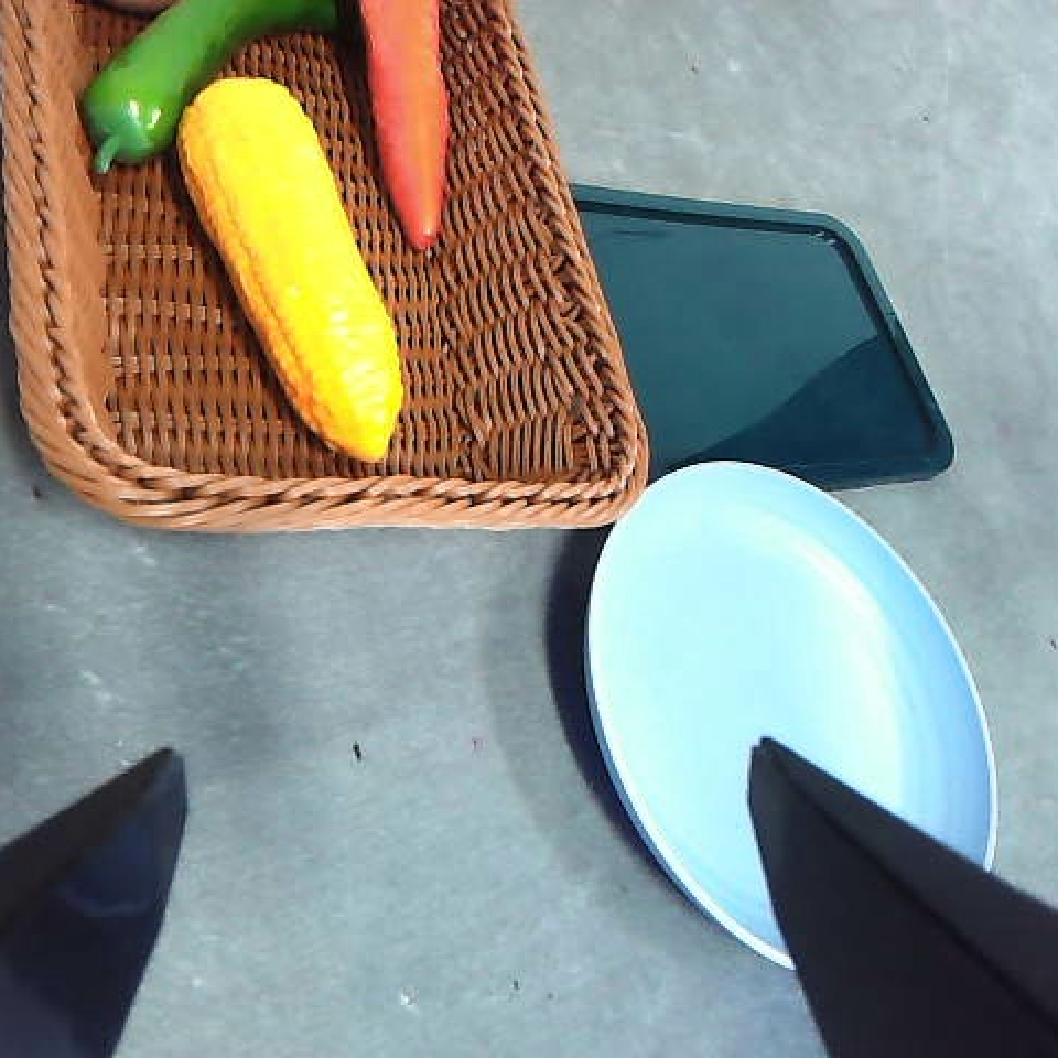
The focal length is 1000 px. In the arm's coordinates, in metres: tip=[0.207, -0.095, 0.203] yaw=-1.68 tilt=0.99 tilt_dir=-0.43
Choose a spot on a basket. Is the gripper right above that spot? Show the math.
Basket: at (60, 375)
Going straight down, the gripper lands at: (173, 984)
Offset right in the picture ~ -0.063 m
Offset up in the picture ~ 0.128 m
Picture right, in the arm's axes = (cos(yaw), sin(yaw)) = (cos(-1.68), sin(-1.68)) = (-0.109, -0.994)
Picture up, in the arm's axes = (-sin(yaw), cos(yaw)) = (0.994, -0.109)
Move = offset right * picture right + offset up * picture up = -0.063 * (-0.109, -0.994) + 0.128 * (0.994, -0.109) = (0.134, 0.049) m
New position = tip + move = (0.207, -0.095) + (0.134, 0.049) = (0.341, -0.046) m
Length of the move = sqrt(0.134**2 + 0.049**2) = 0.143 m
Lined up (within 0.02 m)? 0.143 >= 0.02, so no
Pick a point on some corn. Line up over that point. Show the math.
Corn: at (294, 265)
Going straight down, the gripper lands at: (173, 984)
Offset right in the picture ~ -0.008 m (measured in the arm's xy plane; from this camera angle, the point appears right of the landing spot)
Offset up in the picture ~ 0.198 m
Picture right, in the arm's axes = (cos(yaw), sin(yaw)) = (cos(-1.68), sin(-1.68)) = (-0.109, -0.994)
Picture up, in the arm's axes = (-sin(yaw), cos(yaw)) = (0.994, -0.109)
Move = offset right * picture right + offset up * picture up = -0.008 * (-0.109, -0.994) + 0.198 * (0.994, -0.109) = (0.198, -0.014) m
New position = tip + move = (0.207, -0.095) + (0.198, -0.014) = (0.405, -0.109) m
Length of the move = sqrt(0.198**2 + (-0.014)**2) = 0.198 m
Already lined up (within 0.02 m)? 0.198 >= 0.02, so no
